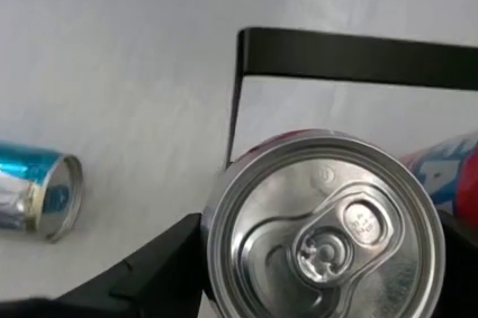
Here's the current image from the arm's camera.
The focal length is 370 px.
Input: Determine whether the gripper lies to the right or left of the slim silver-and-blue can located at (3, 185) in image coordinates.
Output: right
Input: In the picture, would the slim silver-and-blue can located at (3, 185) be moved right or left to get to the silver Coke can located at (323, 237)?
Output: right
Input: Depth from the camera, the slim silver-and-blue can located at (3, 185) as reference: is the silver Coke can located at (323, 237) farther or closer?
Output: closer
